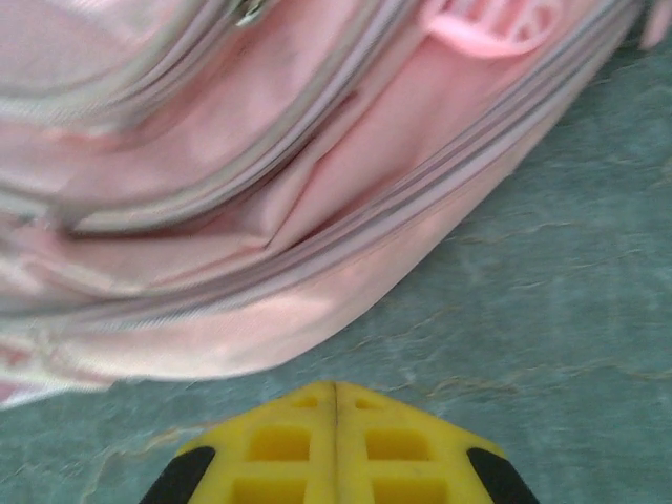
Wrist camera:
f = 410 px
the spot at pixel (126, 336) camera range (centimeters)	13
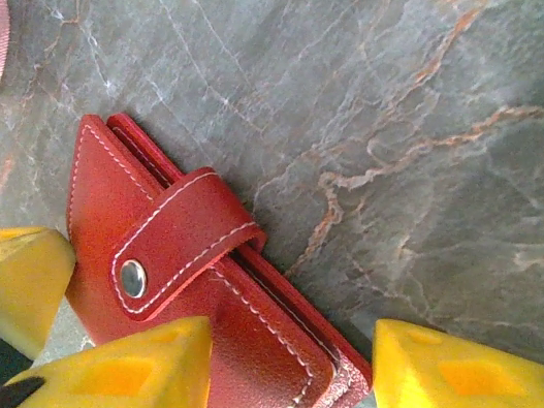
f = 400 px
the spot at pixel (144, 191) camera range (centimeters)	11
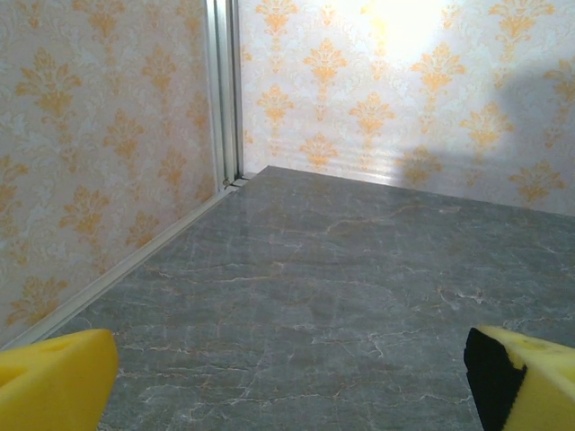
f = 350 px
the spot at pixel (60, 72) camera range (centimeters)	31
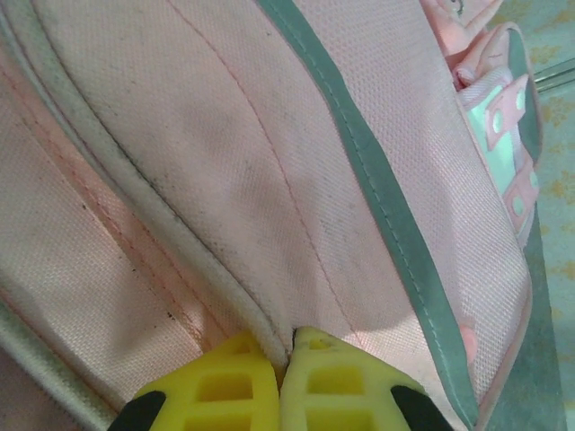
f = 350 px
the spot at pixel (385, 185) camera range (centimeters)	11
